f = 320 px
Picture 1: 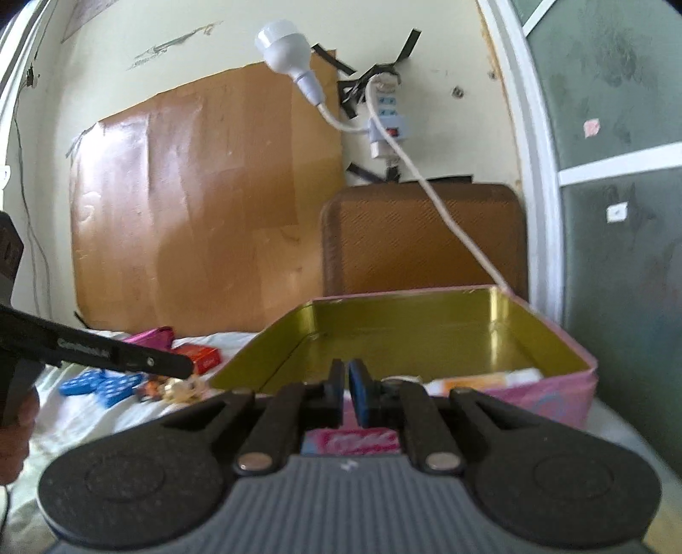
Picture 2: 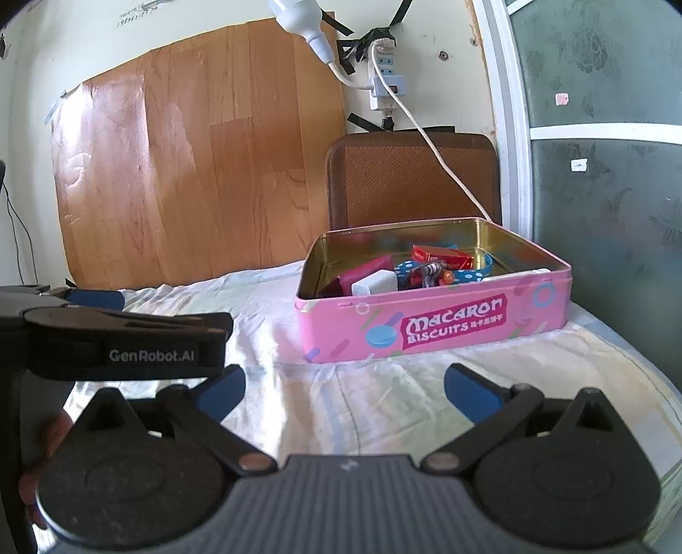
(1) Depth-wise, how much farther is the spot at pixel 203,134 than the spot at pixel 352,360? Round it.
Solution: The spot at pixel 203,134 is 8 in farther back.
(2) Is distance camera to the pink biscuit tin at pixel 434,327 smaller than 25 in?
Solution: yes
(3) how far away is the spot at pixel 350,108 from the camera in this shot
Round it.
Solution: Somewhere near 22 in.
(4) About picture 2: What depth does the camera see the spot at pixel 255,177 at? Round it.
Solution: 23 in from the camera.
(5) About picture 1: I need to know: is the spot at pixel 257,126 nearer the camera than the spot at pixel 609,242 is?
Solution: no
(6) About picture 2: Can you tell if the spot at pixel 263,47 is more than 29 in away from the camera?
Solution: no
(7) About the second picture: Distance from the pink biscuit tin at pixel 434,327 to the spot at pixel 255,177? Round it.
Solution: Close to 19 in.
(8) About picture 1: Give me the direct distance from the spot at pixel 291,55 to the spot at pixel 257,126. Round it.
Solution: 6 in or so.
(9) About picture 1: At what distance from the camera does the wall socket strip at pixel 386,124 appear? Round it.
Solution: I'd estimate 18 in.
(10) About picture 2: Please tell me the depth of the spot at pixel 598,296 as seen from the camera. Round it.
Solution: Estimated at 16 in.
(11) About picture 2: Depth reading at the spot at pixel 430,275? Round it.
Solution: Approximately 15 in.
